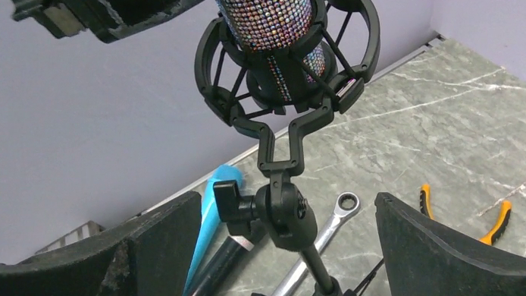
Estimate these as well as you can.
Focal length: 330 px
Tell me if the tool tip is pointed at the glittery microphone at (263, 3) with no more than 5 cm of miss.
nope
Robot self-check: advance 20 cm in gripper direction; still short of the pliers at (495, 233)?
nope
What's the sideways correction so the jaws line up with the pliers at (495, 233) in cm? Just the number. Use signs: + is right.
+23.6
How far to the left or right of where the gripper is pointing is the shock mount at (272, 205) in cm? Just the number. Positive means right.
-0.5
How far ahead of the fingertips is the glittery microphone at (263, 3), measured along the gripper's pointing direction in cm? Just the number.
4.4
